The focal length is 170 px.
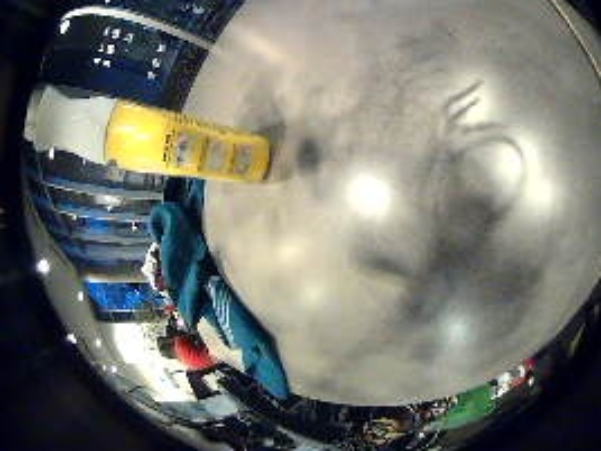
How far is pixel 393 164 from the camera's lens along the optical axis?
0.090 m

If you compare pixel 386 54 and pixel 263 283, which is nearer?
pixel 386 54

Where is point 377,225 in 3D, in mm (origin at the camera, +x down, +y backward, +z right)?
(2, -104, 49)

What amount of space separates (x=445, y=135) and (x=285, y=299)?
7.60 inches

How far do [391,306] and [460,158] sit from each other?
4.10 inches

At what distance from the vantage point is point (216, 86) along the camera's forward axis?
291mm

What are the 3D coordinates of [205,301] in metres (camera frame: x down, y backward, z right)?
(0.134, -0.265, -0.157)

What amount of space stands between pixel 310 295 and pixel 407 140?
144 millimetres

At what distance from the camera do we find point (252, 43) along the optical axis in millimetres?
194

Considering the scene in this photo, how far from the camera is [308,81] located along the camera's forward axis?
0.123 meters

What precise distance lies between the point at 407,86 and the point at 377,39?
60 mm

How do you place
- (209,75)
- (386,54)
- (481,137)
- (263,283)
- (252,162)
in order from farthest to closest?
(209,75) > (263,283) > (252,162) > (386,54) > (481,137)

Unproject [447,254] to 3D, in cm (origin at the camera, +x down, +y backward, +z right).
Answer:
(2.3, -7.8, 8.2)

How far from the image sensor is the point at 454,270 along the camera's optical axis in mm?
76

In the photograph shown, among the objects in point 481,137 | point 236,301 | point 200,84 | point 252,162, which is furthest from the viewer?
point 200,84

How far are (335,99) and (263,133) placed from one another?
0.315ft

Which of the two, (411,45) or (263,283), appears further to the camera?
(263,283)

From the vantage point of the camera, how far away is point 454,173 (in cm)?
6.7

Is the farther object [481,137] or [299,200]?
[299,200]

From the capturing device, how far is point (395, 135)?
85 mm

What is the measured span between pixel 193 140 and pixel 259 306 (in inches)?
7.78

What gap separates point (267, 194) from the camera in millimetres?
175

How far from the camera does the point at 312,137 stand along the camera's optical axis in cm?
12.8
